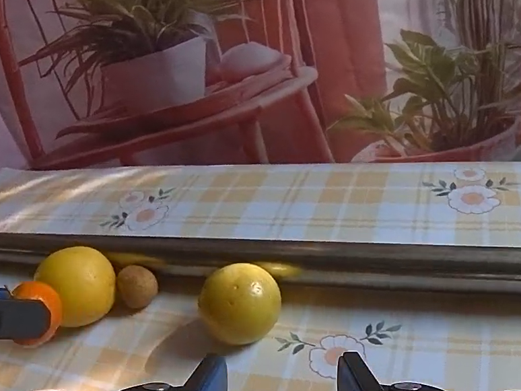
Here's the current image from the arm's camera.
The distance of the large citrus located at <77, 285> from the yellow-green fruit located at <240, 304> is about 11 centimetres.
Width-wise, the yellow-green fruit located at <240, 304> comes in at 5 centimetres.
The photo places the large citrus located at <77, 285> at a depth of 30 centimetres.
